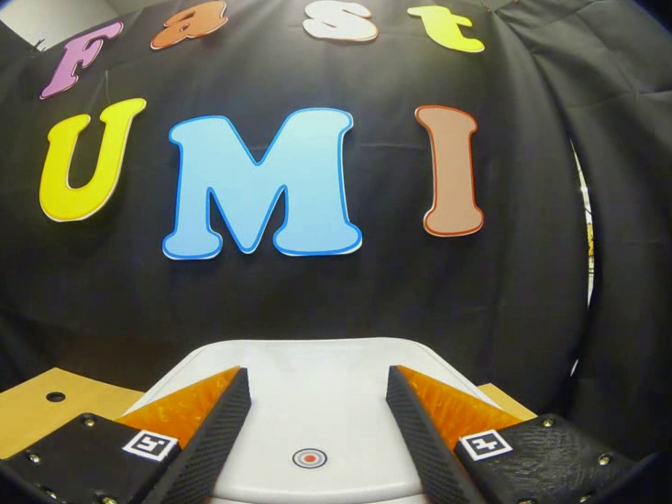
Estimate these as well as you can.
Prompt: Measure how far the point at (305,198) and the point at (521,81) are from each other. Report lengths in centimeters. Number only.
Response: 68.7

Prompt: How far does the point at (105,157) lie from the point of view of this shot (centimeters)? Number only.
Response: 41.5

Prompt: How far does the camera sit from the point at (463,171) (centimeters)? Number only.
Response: 52.4

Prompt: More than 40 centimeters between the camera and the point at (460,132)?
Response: Yes.

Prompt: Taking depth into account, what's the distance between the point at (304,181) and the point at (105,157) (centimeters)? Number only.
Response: 41.2

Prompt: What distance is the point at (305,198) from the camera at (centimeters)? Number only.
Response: 46.0

